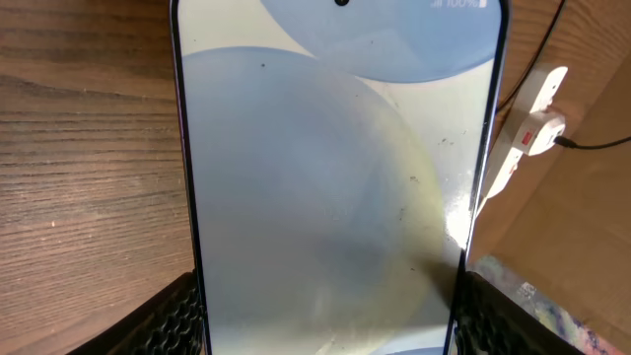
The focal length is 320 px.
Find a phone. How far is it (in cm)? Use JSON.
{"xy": [338, 89], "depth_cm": 7.4}
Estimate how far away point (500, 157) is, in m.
0.460
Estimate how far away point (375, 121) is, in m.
0.076
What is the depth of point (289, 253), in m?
0.087
